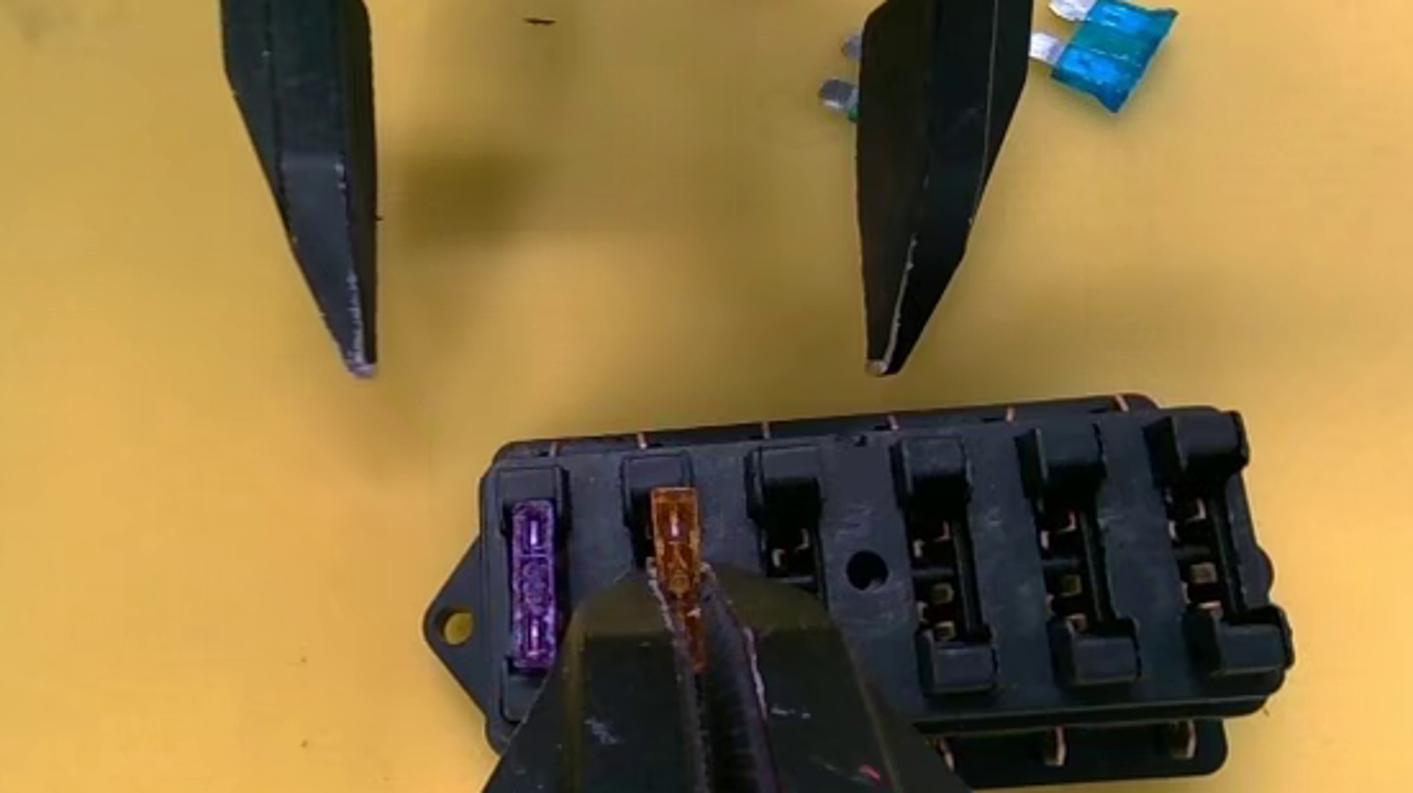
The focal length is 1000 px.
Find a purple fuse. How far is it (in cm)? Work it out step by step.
Pixel: (537, 594)
Endpoints: (534, 501), (534, 673)
Span in the image = 673 − 501 = 172 px
True span ≈ 2.1 cm
Distance from the camera = focal length × true span ÷ span in the image = 1000 × 2.1 ÷ 172 = 12.2 cm
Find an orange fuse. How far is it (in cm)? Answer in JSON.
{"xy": [675, 529], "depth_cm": 11.2}
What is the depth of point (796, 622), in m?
0.082
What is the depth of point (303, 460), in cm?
15.2
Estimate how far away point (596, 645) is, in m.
0.077
